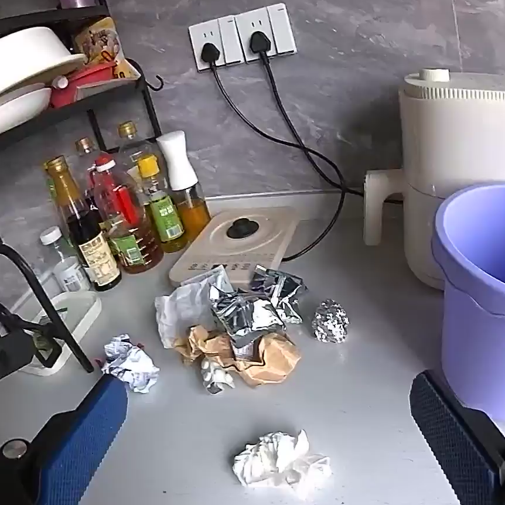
Operator: If fog creeps into the image from the top edge, which of the white tissue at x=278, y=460 or the foil ball is swallowed first? Format: JSON
Robot: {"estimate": "the foil ball"}
Operator: If a waterline drawn on the image rose steadily from its bottom edge, which of the foil ball or the white tissue would it reach first? Format: JSON
Robot: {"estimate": "the white tissue"}
